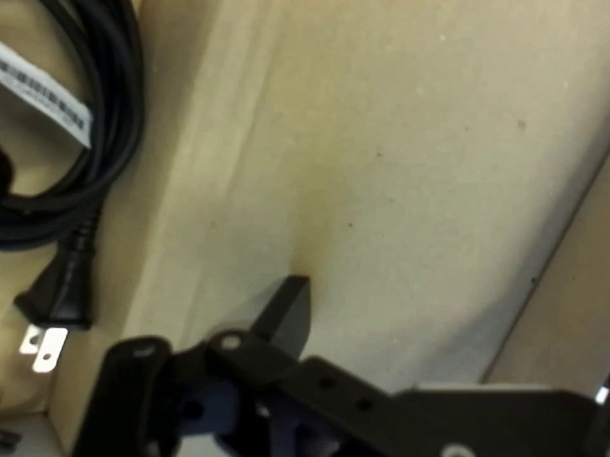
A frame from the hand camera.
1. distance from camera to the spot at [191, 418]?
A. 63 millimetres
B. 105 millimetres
B.
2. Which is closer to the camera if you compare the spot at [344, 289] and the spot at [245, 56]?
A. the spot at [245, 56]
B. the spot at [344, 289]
A.
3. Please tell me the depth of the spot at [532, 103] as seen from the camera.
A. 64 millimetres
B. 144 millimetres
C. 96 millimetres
B.
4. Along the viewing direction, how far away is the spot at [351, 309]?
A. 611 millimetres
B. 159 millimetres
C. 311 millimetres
B.
